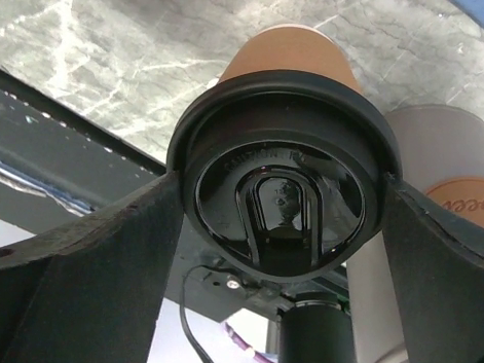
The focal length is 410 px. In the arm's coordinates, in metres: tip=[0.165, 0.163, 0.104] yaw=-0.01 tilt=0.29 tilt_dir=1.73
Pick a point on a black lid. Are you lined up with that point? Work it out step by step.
Black lid: at (283, 153)
Where the gripper would land: (280, 183)
Gap right in the image ≈ 0.003 m
Gap up in the image ≈ 0.019 m
Image right, in the arm's axes = (cos(yaw), sin(yaw)) = (cos(-0.01), sin(-0.01)) = (1.000, -0.010)
Image up, in the arm's axes = (-sin(yaw), cos(yaw)) = (0.010, 1.000)
Move = gap right × image right + gap up × image up = 0.003 × (1.000, -0.010) + 0.019 × (0.010, 1.000) = (0.003, 0.019) m
New position = tip + move = (0.165, 0.163) + (0.003, 0.019) = (0.168, 0.182) m
Distance to move = √(0.003² + 0.019²) = 0.019 m
Lined up (within 0.02 m)? 0.019 < 0.02, so yes
